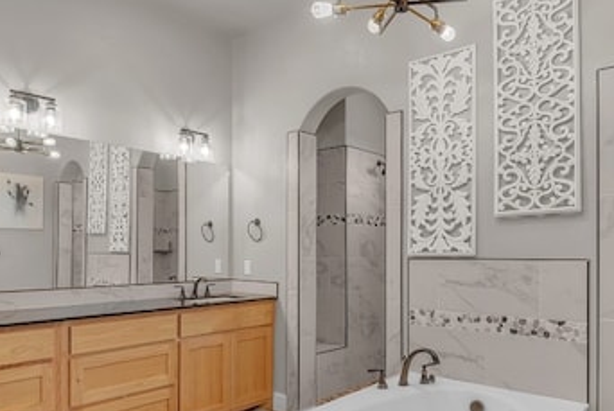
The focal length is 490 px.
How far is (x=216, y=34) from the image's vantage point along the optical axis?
14.0ft

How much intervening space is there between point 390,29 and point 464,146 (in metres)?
0.95

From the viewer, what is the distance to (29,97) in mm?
3266

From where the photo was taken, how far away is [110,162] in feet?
11.8

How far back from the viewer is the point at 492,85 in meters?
2.64

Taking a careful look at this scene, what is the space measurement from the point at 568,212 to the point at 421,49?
4.35ft

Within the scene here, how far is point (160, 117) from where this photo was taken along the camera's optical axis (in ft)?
12.8

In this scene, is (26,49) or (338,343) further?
(338,343)

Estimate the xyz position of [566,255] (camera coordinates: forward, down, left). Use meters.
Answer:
(2.28, 0.25, -1.29)

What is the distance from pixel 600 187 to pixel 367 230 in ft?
8.18

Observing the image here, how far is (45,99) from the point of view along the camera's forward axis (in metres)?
3.35

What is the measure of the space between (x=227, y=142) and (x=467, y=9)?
7.23ft

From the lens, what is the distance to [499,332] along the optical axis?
8.08ft

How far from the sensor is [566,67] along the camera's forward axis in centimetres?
236

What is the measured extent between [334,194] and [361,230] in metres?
0.40

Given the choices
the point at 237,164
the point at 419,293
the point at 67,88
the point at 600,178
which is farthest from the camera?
the point at 237,164

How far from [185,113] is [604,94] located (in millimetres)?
2932

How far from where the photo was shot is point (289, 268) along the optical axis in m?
3.70

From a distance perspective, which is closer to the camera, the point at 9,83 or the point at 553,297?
the point at 553,297

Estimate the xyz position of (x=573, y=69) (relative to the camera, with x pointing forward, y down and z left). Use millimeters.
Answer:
(2335, -658, -1305)

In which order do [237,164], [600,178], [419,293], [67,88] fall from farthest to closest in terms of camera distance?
[237,164] > [67,88] > [419,293] > [600,178]

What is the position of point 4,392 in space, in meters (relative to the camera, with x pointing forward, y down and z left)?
(2.49, 0.91, 1.43)
